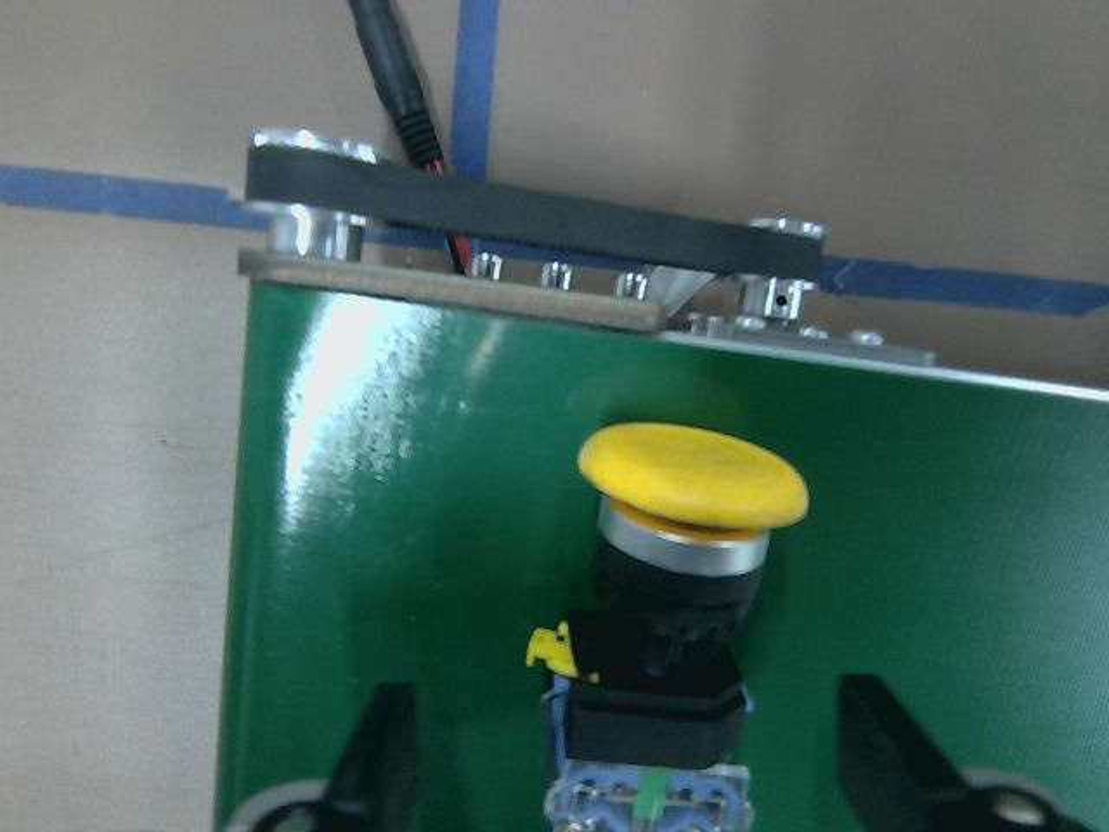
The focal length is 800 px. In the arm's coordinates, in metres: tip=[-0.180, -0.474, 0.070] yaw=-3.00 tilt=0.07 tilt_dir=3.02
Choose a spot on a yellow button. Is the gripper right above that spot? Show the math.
Yellow button: pixel (676, 472)
Where the gripper would land: (621, 707)
Offset right in the image ~ 0.007 m
Offset up in the image ~ 0.051 m
Image right, in the arm's axes = (cos(yaw), sin(yaw)) = (cos(-3.00), sin(-3.00)) = (-0.990, -0.141)
Image up, in the arm's axes = (-sin(yaw), cos(yaw)) = (0.141, -0.990)
Move = offset right * image right + offset up * image up = 0.007 * (-0.990, -0.141) + 0.051 * (0.141, -0.990) = (0.000, -0.051) m
Goal = tip + move = (-0.180, -0.474) + (0.000, -0.051) = (-0.180, -0.525) m
Length of the move = sqrt(0.000**2 + (-0.051)**2) = 0.051 m
Lined up (within 0.02 m)? 0.051 >= 0.02, so no
